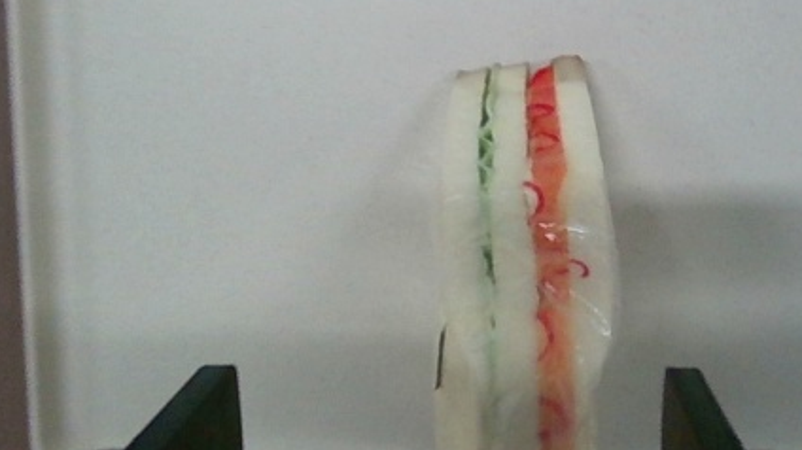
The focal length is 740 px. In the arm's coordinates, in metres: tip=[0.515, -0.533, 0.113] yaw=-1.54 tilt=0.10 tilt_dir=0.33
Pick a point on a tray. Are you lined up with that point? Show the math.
Tray: at (184, 59)
Spot straight below the gripper: (471, 324)
Error right in the image ≈ -0.111 m
Error up in the image ≈ 0.076 m
Image right, in the arm's axes = (cos(yaw), sin(yaw)) = (cos(-1.54), sin(-1.54)) = (0.031, -1.000)
Image up, in the arm's axes = (-sin(yaw), cos(yaw)) = (1.000, 0.031)
Move = error right * image right + error up * image up = -0.111 * (0.031, -1.000) + 0.076 * (1.000, 0.031) = (0.073, 0.113) m
Goal = tip + move = (0.515, -0.533) + (0.073, 0.113) = (0.588, -0.420) m
Length of the move = sqrt(0.073^2 + 0.113^2) = 0.135 m
Lined up (within 0.02 m)? 0.135 >= 0.02, so no
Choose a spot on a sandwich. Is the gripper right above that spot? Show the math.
Sandwich: at (526, 312)
Spot straight below the gripper: (471, 324)
Error right in the image ≈ 0.015 m
Error up in the image ≈ 0.003 m
Image right, in the arm's axes = (cos(yaw), sin(yaw)) = (cos(-1.54), sin(-1.54)) = (0.031, -1.000)
Image up, in the arm's axes = (-sin(yaw), cos(yaw)) = (1.000, 0.031)
Move = error right * image right + error up * image up = 0.015 * (0.031, -1.000) + 0.003 * (1.000, 0.031) = (0.003, -0.015) m
Goal = tip + move = (0.515, -0.533) + (0.003, -0.015) = (0.518, -0.548) m
Length of the move = sqrt(0.003^2 + (-0.015)^2) = 0.015 m
Lined up (within 0.02 m)? 0.015 < 0.02, so yes
